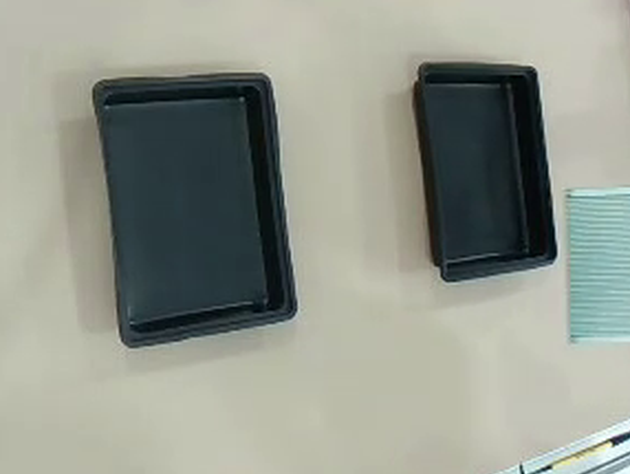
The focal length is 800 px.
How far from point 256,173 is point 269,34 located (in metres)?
0.116

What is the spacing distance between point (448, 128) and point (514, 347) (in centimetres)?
21.9

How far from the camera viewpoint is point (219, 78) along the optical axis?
1.922 feet

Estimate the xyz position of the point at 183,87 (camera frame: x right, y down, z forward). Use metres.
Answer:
(-0.096, -0.111, 0.575)

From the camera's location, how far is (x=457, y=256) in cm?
71.3

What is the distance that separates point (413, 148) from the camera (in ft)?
2.275

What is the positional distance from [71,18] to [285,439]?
0.373 m

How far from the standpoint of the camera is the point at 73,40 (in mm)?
562

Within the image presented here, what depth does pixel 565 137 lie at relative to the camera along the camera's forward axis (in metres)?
0.777

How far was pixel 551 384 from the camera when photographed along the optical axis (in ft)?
2.516

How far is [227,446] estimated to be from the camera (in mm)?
614

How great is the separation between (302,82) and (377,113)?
2.93 inches

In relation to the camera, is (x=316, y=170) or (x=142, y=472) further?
(x=316, y=170)

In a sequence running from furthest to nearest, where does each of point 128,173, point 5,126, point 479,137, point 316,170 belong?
point 479,137, point 316,170, point 128,173, point 5,126

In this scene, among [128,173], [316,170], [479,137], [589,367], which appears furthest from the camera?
[589,367]

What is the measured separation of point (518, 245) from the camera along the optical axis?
74.5 cm

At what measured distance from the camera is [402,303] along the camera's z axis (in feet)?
2.256

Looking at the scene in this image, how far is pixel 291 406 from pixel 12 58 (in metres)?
0.351

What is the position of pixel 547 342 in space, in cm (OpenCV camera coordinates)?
(23.2, 10.3, 76.3)

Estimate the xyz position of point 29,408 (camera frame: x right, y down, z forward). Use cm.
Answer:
(-20.9, 12.3, 54.5)

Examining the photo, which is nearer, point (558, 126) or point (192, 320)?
point (192, 320)

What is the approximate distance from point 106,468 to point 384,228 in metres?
0.304

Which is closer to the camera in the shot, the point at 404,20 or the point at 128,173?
the point at 128,173
